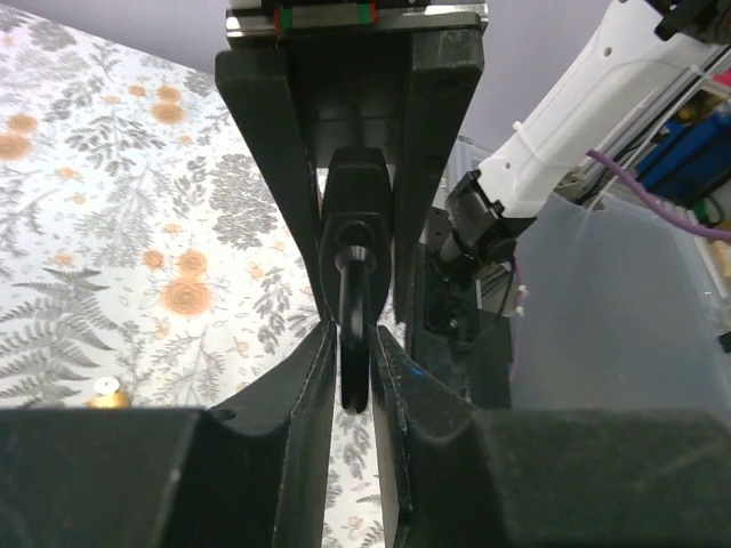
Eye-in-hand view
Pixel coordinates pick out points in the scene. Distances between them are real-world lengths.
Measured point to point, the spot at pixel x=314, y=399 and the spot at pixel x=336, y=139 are twelve centimetres apart.
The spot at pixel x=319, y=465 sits nine centimetres from the camera.
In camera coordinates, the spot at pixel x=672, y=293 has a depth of seventy-one centimetres.
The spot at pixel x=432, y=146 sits fifteen centimetres from the camera.
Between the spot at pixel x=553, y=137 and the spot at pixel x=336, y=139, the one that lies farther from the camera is the spot at pixel x=553, y=137.
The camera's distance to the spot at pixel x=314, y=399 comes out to nine centimetres.
